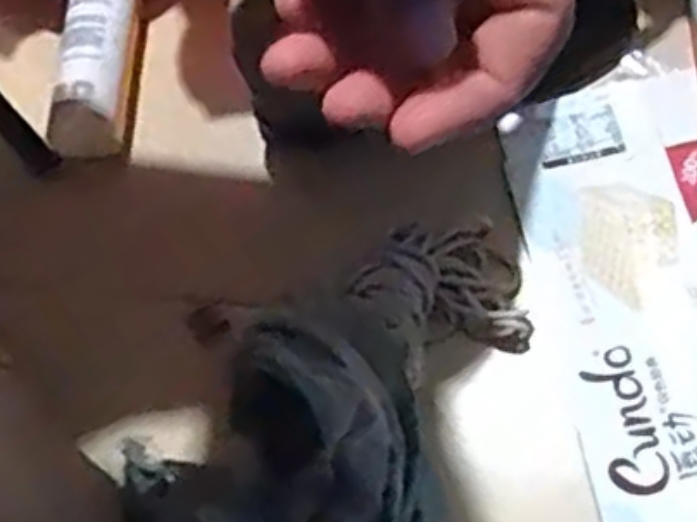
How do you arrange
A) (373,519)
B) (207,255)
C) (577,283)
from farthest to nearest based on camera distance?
1. (207,255)
2. (577,283)
3. (373,519)

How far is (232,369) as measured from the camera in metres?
0.645

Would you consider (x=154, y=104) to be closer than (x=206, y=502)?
No

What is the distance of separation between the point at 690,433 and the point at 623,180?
170 mm

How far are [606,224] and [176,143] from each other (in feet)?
0.986

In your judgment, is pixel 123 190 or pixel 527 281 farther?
pixel 123 190

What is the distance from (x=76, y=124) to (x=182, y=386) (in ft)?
0.652

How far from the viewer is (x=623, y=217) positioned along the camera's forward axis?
62.8 cm

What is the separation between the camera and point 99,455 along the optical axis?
595 millimetres

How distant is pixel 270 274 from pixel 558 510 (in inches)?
9.08

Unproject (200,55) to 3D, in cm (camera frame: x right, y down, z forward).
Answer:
(-10.9, -15.5, 78.0)

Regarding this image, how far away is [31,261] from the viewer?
0.685 m

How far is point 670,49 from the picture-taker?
698 mm

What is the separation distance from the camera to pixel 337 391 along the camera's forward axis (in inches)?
19.23

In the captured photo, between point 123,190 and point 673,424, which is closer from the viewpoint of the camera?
point 673,424

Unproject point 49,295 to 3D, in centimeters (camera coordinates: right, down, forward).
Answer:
(-18.3, 2.0, 67.4)

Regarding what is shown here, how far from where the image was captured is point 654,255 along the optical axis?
2.012 ft

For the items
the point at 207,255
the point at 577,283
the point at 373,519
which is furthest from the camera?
the point at 207,255

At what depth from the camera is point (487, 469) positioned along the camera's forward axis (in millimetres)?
585

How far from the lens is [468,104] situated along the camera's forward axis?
9.06 inches

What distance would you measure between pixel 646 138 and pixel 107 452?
0.376 m

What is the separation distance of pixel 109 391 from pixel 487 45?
0.463 metres

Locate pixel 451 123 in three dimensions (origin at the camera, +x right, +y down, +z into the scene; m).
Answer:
(0.024, -0.032, 0.232)
